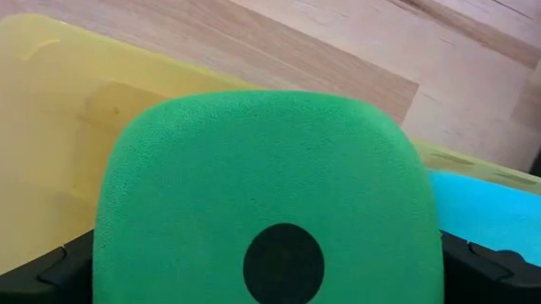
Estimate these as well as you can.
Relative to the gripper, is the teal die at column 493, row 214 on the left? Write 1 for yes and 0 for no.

0

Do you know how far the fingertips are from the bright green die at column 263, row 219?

2 in.

